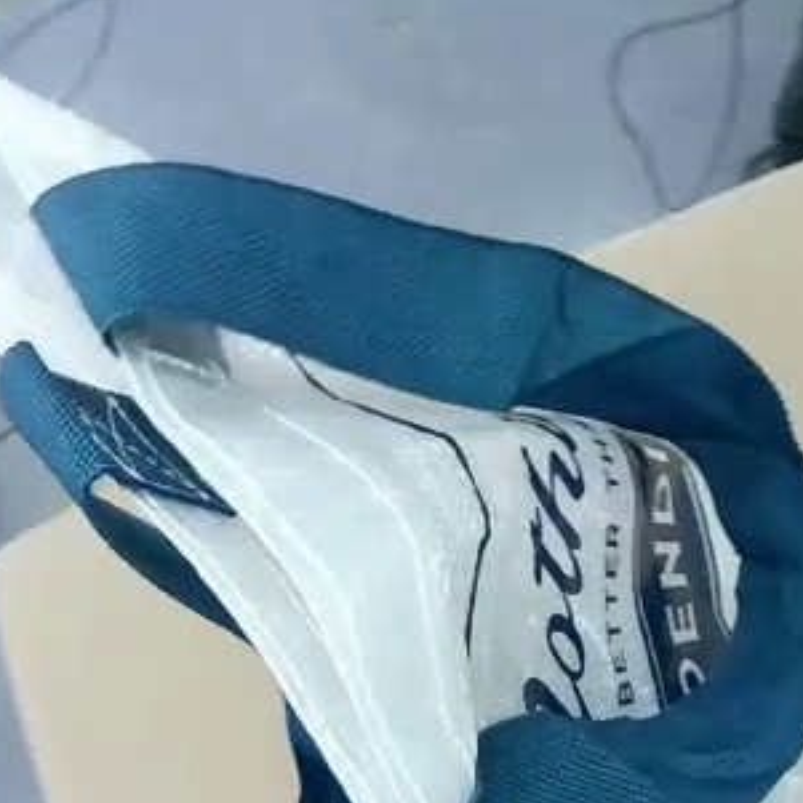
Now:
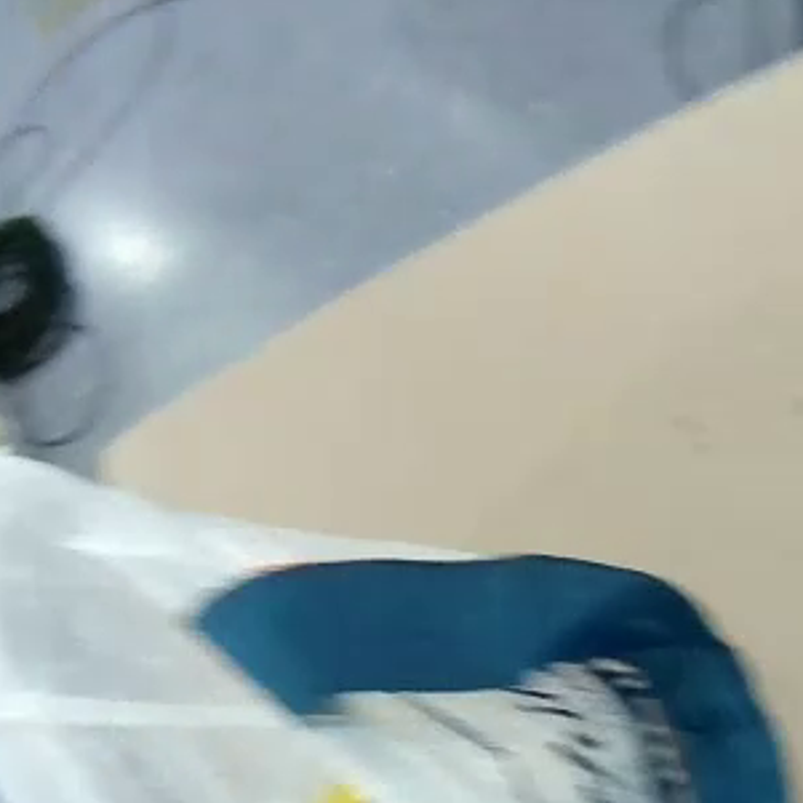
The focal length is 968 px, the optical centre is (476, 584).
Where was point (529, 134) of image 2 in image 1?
[461, 153]
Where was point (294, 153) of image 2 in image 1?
[229, 157]
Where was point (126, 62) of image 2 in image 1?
[72, 49]
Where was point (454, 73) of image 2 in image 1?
[393, 84]
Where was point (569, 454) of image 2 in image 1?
hidden
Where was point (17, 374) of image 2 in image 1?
out of view
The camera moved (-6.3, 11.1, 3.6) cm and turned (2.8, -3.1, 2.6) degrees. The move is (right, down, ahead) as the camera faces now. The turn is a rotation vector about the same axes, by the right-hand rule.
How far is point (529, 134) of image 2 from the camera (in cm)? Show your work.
Same point in image 1: (461, 153)
Lens distortion: too large to triangulate
Estimated depth ≈ 151.9 cm
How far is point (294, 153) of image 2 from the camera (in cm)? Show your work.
Same point in image 1: (229, 157)
Lens distortion: too large to triangulate
Estimated depth ≈ 165.3 cm
